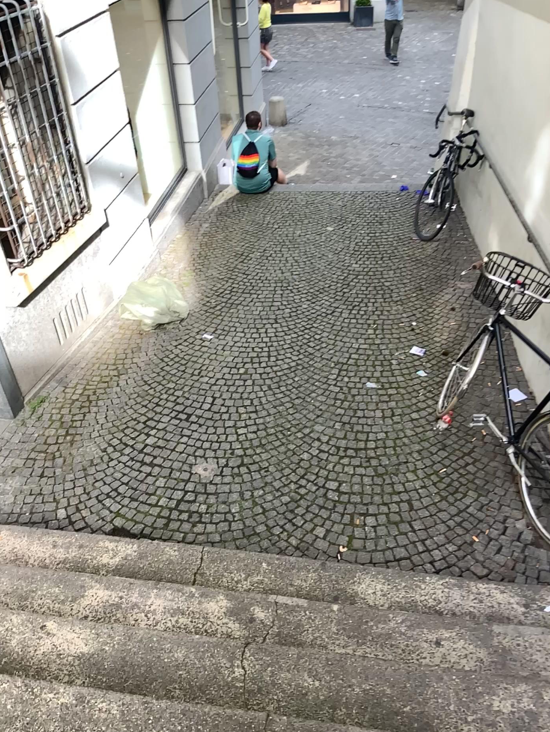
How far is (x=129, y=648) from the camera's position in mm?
2259

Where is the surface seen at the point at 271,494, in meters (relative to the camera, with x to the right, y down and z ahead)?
(-0.02, 0.72, 3.50)

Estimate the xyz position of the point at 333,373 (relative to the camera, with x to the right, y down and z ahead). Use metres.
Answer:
(0.42, 0.05, 4.45)

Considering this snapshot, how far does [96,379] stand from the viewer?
4401 millimetres

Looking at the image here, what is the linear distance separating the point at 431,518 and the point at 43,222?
3060mm

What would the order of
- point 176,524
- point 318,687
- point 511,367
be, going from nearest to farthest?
point 318,687
point 176,524
point 511,367

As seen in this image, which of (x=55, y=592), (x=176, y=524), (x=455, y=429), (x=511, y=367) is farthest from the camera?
(x=511, y=367)

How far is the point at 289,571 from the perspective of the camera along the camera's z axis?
2.89 m

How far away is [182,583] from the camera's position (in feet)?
8.95

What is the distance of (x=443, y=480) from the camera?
11.6 ft

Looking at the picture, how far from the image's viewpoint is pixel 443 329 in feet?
15.7

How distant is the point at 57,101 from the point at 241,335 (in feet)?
6.68

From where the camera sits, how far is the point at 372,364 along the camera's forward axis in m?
4.51

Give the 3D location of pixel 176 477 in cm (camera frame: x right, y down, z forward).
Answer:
(-57, 64, 362)

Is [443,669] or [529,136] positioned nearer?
[443,669]

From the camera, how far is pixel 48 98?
3966mm

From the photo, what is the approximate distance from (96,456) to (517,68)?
12.9ft

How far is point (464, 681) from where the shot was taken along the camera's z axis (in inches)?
84.0

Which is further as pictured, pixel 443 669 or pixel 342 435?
pixel 342 435

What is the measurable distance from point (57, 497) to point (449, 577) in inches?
82.9

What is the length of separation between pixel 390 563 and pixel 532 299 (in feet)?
6.80

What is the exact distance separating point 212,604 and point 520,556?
1.54 m

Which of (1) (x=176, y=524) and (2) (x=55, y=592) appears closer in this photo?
(2) (x=55, y=592)
